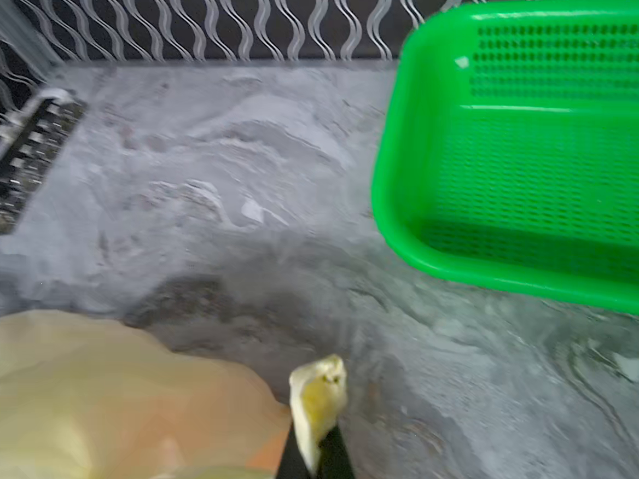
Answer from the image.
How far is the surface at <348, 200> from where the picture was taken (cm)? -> 40.2
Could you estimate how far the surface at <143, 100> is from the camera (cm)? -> 54.9
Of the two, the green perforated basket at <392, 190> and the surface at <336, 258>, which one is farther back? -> surface at <336, 258>
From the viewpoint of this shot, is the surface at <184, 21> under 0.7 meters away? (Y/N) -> Y
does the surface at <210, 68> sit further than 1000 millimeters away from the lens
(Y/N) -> N
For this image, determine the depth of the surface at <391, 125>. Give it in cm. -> 31.3
